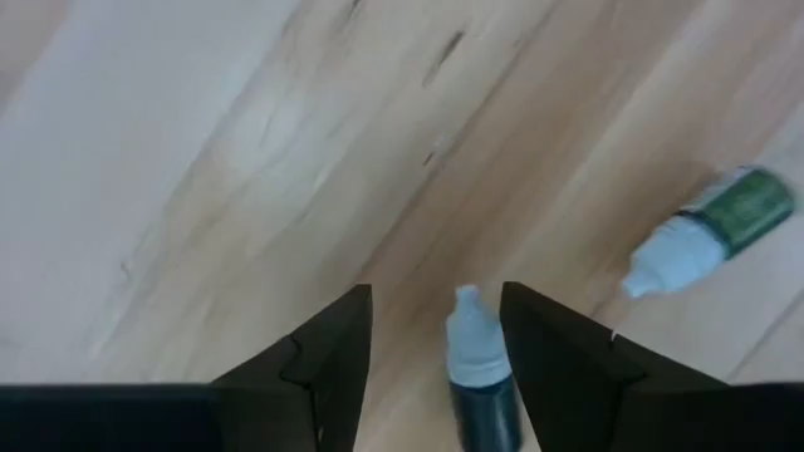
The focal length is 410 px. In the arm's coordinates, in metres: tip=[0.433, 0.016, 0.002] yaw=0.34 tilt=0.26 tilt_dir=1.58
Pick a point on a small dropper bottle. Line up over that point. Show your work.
Small dropper bottle: pixel (478, 376)
Spot straight below the gripper: (434, 287)
Error right in the picture ≈ 0.010 m
Error up in the picture ≈ -0.020 m
Picture right, in the arm's axes = (cos(yaw), sin(yaw)) = (cos(0.34), sin(0.34)) = (0.943, 0.333)
Picture up, in the arm's axes = (-sin(yaw), cos(yaw)) = (-0.333, 0.943)
Move = error right · picture right + error up · picture up = 0.010 · (0.943, 0.333) + (-0.020) · (-0.333, 0.943) = (0.016, -0.016) m
New position = tip + move = (0.433, 0.016) + (0.016, -0.016) = (0.449, 0.000) m
Distance to move = √(0.016² + (-0.016)²) = 0.023 m
Lined up before moving (within 0.02 m)? 0.023 ≥ 0.02, so no
